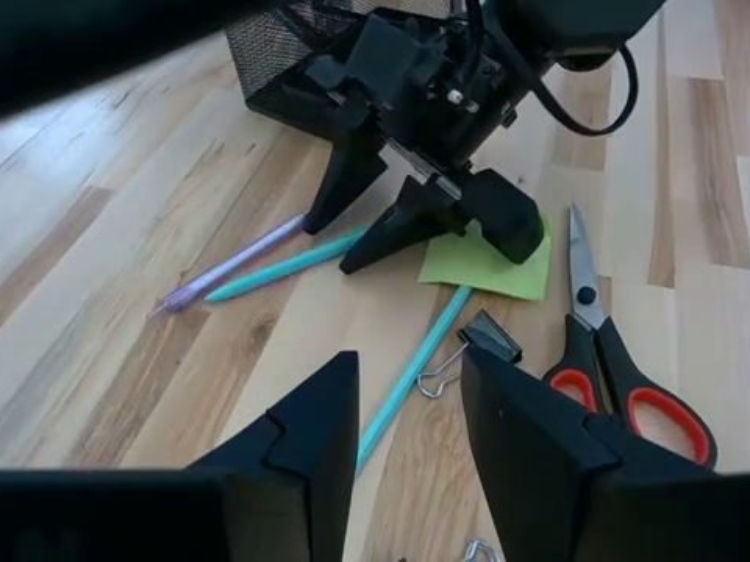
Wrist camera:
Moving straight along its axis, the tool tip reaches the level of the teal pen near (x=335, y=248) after 0.227 meters.
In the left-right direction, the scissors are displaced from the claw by 0.114 meters to the right.
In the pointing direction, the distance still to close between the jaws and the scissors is 0.153 meters.
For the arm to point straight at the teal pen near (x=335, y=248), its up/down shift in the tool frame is 0.036 meters down.
